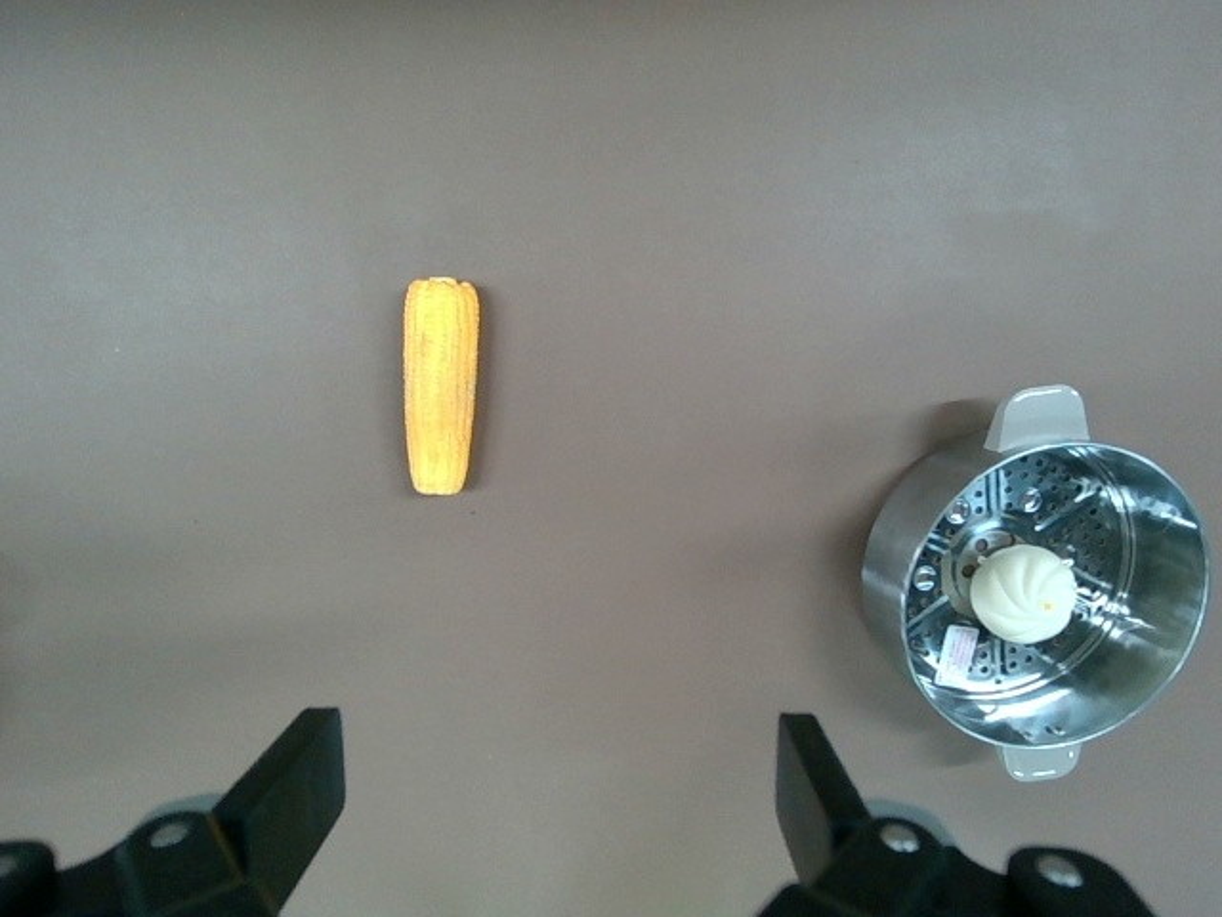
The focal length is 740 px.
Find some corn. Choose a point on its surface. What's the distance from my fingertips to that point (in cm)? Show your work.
Where the fingertips would meet: pixel (567, 730), depth ≈ 16.4 cm
Corn: pixel (443, 304), depth ≈ 49.6 cm
Ahead = object depth − fingertip depth = 49.6 − 16.4 = 33.2 cm
Right of the fingertips ≈ -10.5 cm
Down from the fingertips ≈ -16.5 cm
Straight-line distance = √(ahead² + right² + down²) = √(33.2² + (-10.5)² + (-16.5)²) = 38.5 cm
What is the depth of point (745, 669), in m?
0.62
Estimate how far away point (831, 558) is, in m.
0.60
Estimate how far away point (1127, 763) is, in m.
0.66
